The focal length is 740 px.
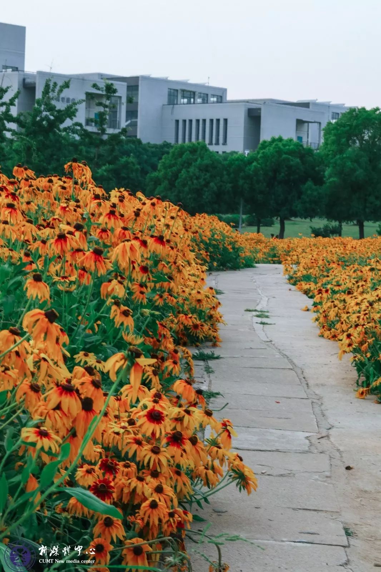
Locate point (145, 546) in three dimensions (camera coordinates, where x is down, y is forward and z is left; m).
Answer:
(0.75, 2.12, 0.13)

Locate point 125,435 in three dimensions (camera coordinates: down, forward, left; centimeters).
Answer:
(48, 237, 21)

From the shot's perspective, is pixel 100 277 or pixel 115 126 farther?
pixel 115 126

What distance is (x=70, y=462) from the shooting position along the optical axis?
1.98 m

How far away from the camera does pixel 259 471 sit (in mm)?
3369

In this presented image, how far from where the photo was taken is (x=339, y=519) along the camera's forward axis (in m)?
2.89

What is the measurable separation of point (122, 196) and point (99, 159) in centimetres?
2915

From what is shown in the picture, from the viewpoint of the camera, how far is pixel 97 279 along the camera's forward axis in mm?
4043

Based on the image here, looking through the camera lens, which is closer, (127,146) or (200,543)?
(200,543)

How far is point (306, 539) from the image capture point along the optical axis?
2.69 metres

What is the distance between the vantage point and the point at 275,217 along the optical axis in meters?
39.2

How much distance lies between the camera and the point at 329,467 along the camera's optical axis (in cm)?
348

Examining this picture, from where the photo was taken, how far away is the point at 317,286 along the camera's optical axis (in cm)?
938

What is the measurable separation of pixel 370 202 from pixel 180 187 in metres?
12.0

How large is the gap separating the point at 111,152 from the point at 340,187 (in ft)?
36.8

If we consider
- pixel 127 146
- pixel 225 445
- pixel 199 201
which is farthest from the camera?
pixel 127 146

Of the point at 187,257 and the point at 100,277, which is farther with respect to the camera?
the point at 187,257

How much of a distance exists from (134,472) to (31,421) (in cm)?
60

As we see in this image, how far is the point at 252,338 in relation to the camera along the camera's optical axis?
22.0ft

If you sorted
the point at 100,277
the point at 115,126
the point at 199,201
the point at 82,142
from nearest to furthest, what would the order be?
the point at 100,277, the point at 82,142, the point at 199,201, the point at 115,126

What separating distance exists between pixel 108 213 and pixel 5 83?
62.8 metres

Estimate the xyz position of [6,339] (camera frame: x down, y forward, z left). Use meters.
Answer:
(0.14, 1.93, 0.48)

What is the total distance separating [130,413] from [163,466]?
0.29 metres
